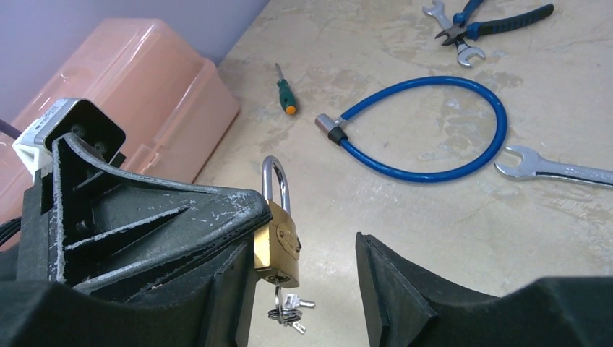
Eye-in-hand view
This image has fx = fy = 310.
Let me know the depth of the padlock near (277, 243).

The image puts the padlock near (277, 243) at a depth of 13.4 centimetres.

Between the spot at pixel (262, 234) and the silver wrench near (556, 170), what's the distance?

Taking depth into account, the spot at pixel (262, 234) and the silver wrench near (556, 170) are 35.9 centimetres apart.

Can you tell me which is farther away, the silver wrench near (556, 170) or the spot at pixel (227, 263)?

Between the spot at pixel (227, 263) and the silver wrench near (556, 170), the one that lies farther from the camera is the silver wrench near (556, 170).

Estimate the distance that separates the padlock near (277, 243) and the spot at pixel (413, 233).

The distance separating the padlock near (277, 243) and the spot at pixel (413, 233) is roughly 28.2 centimetres.

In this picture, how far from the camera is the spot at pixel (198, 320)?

The spot at pixel (198, 320) has a depth from the camera of 6.7 centimetres.

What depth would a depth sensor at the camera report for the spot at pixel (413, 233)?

The distance between the lens and the spot at pixel (413, 233) is 37.7 centimetres.

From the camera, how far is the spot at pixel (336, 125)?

The scene depth at the spot at pixel (336, 125) is 47.5 centimetres.

